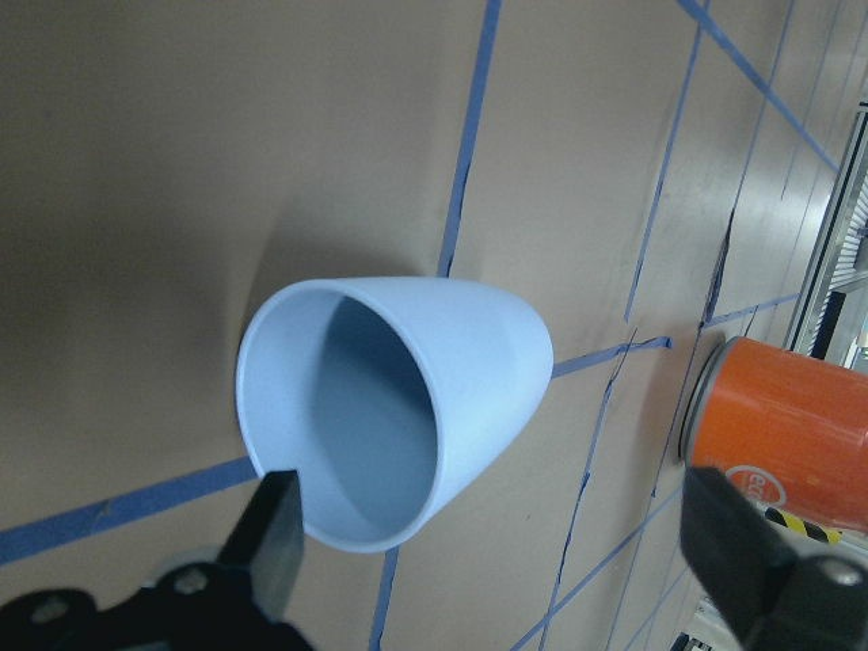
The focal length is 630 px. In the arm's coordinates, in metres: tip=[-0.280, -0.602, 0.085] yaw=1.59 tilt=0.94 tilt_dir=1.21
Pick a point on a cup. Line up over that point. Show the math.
Cup: at (384, 387)
Going straight down, the gripper lands at: (450, 456)
Gap right in the image ≈ 0.044 m (as if seen from straight overhead; perspective puts the point's pixel left of the landing spot)
Gap up in the image ≈ -0.032 m (as if seen from straight overhead; perspective puts the point's pixel above the landing spot)
Image right, in the arm's axes = (cos(yaw), sin(yaw)) = (cos(1.59), sin(1.59)) = (-0.019, 1.000)
Image up, in the arm's axes = (-sin(yaw), cos(yaw)) = (-1.000, -0.019)
Move = gap right · image right + gap up · image up = 0.044 · (-0.019, 1.000) + (-0.032) · (-1.000, -0.019) = (0.031, 0.045) m
Goal = tip + move = (-0.280, -0.602) + (0.031, 0.045) = (-0.249, -0.557) m
Distance to move = √(0.031² + 0.045²) = 0.055 m
Already lined up (within 0.02 m)? 0.055 ≥ 0.02, so no
